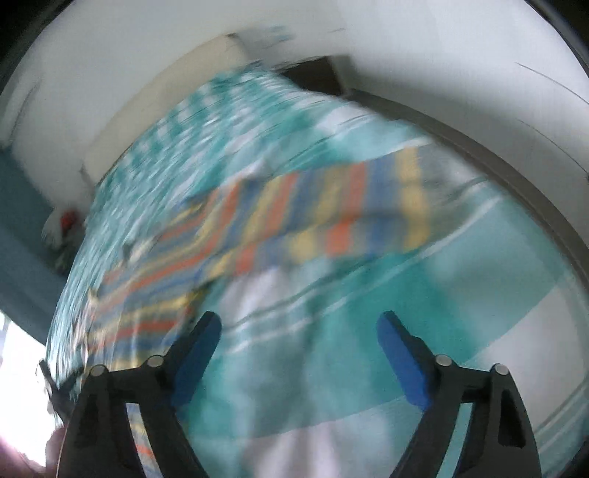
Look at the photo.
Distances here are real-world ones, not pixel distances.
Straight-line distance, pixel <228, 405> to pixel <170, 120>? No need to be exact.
157cm.

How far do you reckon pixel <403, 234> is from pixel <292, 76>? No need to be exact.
150cm.

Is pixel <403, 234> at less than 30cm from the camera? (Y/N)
Y.

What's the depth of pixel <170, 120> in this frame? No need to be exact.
112cm.

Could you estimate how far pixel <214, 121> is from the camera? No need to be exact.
86cm.

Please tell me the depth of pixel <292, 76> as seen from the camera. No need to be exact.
114cm.

